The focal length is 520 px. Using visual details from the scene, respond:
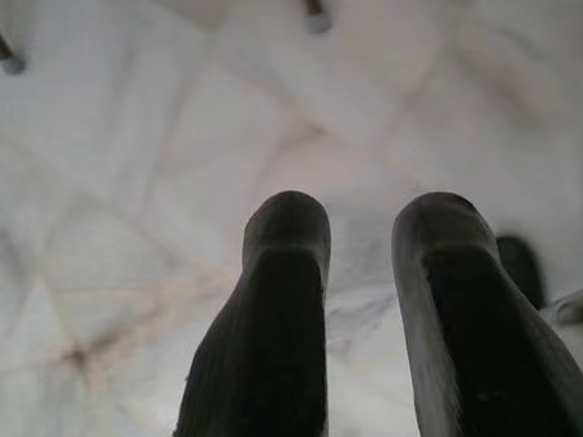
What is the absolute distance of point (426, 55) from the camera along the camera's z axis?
0.563 metres

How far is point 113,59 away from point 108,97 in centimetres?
4.9

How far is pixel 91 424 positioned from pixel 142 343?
0.135 m

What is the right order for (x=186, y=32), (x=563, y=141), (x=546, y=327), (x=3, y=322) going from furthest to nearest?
(x=3, y=322), (x=186, y=32), (x=563, y=141), (x=546, y=327)

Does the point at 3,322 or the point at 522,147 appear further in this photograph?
the point at 3,322

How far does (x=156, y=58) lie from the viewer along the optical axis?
0.653m

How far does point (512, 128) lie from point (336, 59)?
0.209 meters

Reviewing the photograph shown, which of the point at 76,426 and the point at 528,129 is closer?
the point at 528,129

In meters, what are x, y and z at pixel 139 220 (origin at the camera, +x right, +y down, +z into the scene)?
(-0.190, 0.002, 0.673)

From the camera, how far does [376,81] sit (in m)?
0.578

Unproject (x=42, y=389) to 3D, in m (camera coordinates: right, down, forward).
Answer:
(-0.331, 0.227, 0.727)

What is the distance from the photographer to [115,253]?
0.685 m

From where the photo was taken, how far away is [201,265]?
0.654 meters

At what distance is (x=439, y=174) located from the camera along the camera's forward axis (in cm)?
56.9

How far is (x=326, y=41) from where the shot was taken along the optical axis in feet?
1.933

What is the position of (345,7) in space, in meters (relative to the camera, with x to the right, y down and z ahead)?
(0.062, -0.241, 0.580)

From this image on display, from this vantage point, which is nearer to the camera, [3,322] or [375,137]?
[375,137]

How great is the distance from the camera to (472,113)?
1.822ft

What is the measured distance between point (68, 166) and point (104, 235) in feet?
0.340

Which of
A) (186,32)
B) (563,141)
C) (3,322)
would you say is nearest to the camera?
(563,141)

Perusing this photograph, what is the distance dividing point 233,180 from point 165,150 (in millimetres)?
98

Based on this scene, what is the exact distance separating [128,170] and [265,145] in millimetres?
185

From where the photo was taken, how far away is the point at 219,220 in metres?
0.644
